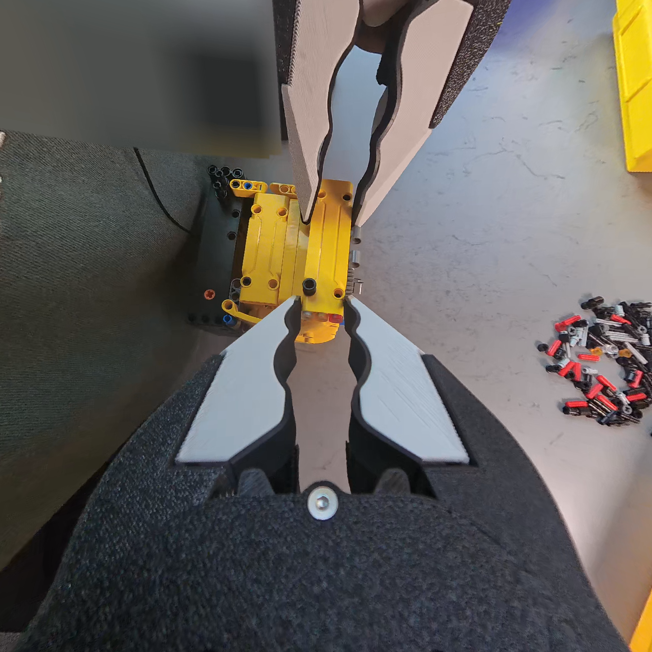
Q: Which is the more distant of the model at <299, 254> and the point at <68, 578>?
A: The model at <299, 254>.
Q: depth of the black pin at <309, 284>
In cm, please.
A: Approximately 14.8 centimetres.
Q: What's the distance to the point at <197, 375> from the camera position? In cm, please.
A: Approximately 8.6 centimetres.
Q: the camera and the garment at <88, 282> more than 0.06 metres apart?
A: Yes.
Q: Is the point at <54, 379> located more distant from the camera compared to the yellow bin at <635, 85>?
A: No.
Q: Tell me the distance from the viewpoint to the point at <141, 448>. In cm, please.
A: Approximately 6.5 centimetres.
